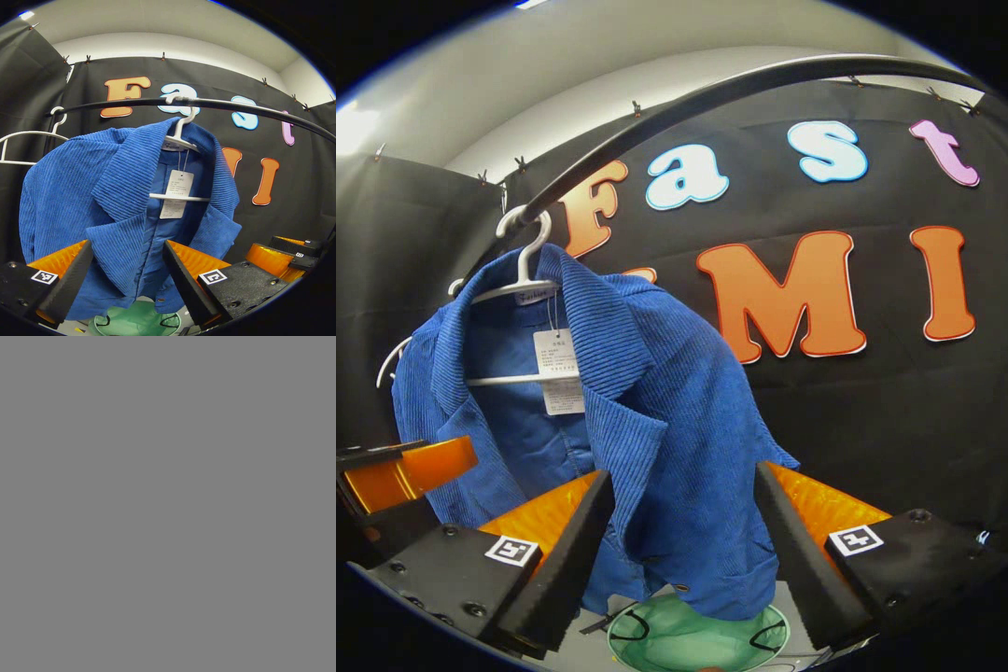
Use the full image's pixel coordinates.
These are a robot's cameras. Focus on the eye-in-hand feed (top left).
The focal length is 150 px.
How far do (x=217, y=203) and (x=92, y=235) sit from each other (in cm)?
18.5

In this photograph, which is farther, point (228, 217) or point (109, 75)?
point (109, 75)

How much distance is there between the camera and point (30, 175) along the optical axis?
121 mm

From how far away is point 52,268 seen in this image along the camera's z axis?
0.191 ft

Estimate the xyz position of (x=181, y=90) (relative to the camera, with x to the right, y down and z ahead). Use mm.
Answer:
(99, -474, 719)

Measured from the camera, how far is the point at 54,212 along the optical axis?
13.2 centimetres

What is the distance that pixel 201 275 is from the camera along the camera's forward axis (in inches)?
3.02

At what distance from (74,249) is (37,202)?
0.262 feet

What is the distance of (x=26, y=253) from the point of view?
0.097m

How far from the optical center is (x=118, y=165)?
0.558ft

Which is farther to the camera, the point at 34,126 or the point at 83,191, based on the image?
the point at 34,126

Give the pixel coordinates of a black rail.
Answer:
(252, 109)

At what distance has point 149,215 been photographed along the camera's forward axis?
0.799ft

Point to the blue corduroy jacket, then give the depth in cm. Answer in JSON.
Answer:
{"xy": [74, 200], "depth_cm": 15.2}

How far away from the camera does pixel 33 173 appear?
0.125 meters

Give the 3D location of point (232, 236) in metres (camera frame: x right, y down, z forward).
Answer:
(0.121, 0.130, 0.217)

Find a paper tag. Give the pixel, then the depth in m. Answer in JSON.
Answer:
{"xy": [177, 191], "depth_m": 0.254}

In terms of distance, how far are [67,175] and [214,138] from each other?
0.220 m

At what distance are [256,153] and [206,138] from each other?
0.639m

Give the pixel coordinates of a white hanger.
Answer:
(179, 140)

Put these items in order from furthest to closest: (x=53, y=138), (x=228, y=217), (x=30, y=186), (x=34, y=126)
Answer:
(x=34, y=126), (x=53, y=138), (x=228, y=217), (x=30, y=186)
